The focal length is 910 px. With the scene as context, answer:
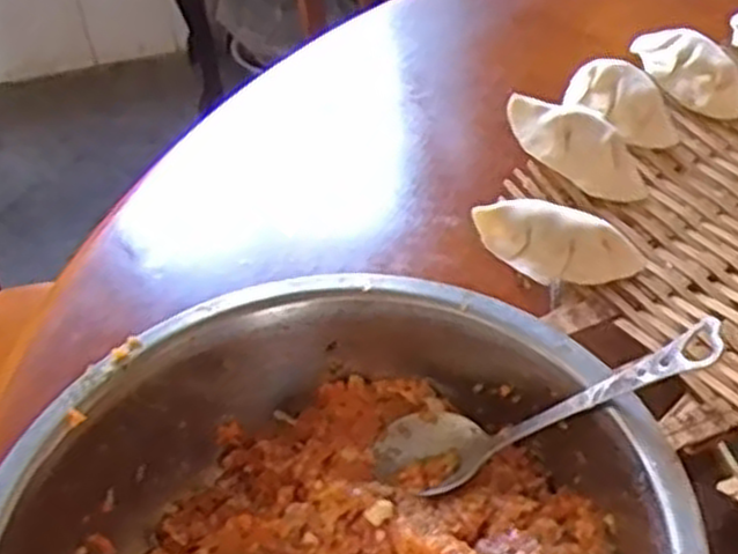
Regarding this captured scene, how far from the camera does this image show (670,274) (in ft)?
1.348

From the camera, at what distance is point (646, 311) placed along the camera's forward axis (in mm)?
394

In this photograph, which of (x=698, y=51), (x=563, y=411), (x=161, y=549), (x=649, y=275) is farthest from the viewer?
(x=698, y=51)

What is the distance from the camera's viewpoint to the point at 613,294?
401 mm

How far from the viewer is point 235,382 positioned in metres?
0.389

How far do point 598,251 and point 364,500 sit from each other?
0.156m

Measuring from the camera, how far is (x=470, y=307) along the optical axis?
368mm

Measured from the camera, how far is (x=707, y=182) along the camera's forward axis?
461mm

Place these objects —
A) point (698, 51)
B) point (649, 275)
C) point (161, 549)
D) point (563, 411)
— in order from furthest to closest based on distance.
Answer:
point (698, 51) → point (649, 275) → point (161, 549) → point (563, 411)

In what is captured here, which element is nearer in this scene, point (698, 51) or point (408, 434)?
point (408, 434)

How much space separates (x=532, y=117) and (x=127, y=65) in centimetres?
188.3

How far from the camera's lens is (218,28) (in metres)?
2.035

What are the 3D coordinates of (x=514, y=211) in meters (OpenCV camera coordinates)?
(0.067, -0.031, 0.417)

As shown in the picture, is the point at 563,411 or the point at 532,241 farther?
the point at 532,241

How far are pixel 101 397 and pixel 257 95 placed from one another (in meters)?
0.382

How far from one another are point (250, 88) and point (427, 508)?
1.327ft

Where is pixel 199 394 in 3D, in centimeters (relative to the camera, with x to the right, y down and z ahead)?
(-7.1, 4.9, 38.2)

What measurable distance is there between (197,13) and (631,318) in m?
1.781

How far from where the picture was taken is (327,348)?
1.286 ft

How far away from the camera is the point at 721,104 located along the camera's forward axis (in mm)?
493

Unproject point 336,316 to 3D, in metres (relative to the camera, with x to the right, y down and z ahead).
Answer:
(-0.014, 0.016, 0.380)

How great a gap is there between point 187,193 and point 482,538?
38.4 cm
